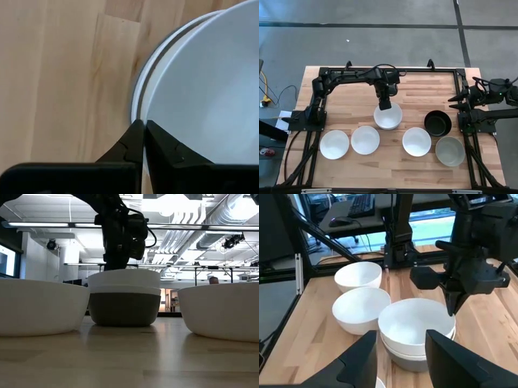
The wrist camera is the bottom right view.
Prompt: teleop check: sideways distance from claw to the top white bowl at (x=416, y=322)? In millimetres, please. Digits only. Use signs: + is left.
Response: -69

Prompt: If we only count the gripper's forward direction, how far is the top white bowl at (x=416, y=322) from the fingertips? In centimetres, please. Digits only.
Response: 36.0

